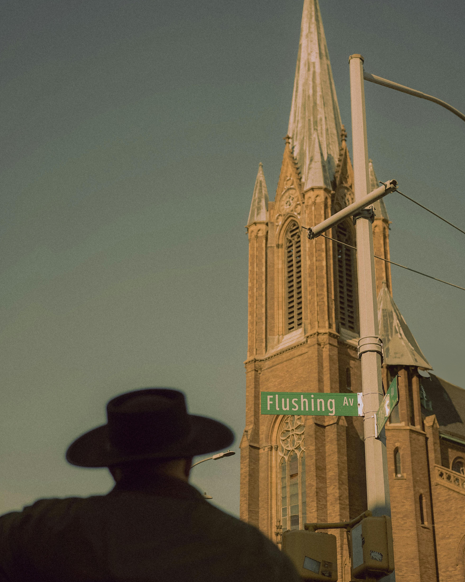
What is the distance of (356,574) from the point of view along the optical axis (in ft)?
24.4

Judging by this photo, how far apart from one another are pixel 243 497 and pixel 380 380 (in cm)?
3117

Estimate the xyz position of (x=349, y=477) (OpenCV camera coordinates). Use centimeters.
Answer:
(542, 864, 3705)

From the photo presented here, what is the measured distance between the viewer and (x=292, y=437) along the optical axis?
39.8 meters

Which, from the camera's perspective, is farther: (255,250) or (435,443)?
(255,250)

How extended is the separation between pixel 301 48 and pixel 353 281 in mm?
20061

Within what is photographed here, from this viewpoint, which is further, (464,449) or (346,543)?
(464,449)

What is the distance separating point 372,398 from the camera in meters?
8.99

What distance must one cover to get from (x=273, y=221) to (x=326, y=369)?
11.4m

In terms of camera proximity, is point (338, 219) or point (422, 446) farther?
point (422, 446)

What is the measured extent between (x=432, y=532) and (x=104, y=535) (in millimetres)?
35982

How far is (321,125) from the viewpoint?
5039 centimetres

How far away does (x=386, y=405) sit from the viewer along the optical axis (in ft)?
28.5

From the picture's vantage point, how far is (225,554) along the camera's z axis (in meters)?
2.02

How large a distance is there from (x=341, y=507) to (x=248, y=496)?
5.04m

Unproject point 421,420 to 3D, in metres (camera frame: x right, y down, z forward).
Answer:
(9.03, 6.19, 38.21)

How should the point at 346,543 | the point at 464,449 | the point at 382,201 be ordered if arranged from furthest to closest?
1. the point at 382,201
2. the point at 464,449
3. the point at 346,543

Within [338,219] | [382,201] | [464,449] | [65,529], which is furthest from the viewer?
[382,201]

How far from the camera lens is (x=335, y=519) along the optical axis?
36.9m

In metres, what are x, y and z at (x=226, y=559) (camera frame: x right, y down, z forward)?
(-0.01, 0.68, 2.02)

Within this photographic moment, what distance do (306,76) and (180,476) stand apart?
177ft

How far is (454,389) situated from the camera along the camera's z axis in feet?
156

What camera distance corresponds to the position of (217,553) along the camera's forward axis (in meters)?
2.02
